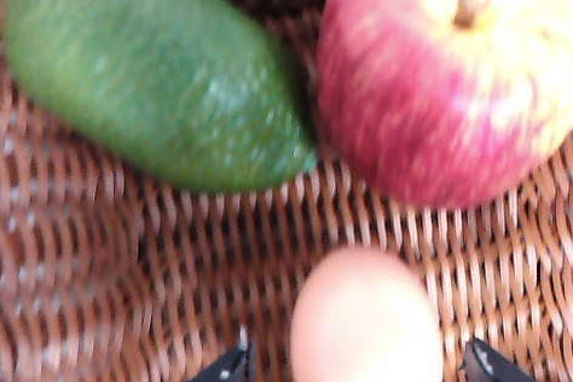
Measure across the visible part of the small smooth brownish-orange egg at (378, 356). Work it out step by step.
True size ≈ 4.2 cm
Endpoints: (290, 356), (441, 356)
Apparent size = 441 − 290 = 151 px
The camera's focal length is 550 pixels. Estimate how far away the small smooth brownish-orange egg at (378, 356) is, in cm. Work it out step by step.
Distance from the camera = focal length × true size ÷ apparent size = 550 × 4.2 ÷ 151 = 15.3 cm
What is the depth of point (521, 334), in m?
0.19
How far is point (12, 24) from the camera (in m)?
0.13
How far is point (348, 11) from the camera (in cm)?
12.1
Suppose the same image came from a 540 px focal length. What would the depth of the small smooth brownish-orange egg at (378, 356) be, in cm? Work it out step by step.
Distance from the camera = focal length × true size ÷ apparent size = 540 × 4.2 ÷ 151 = 15.0 cm
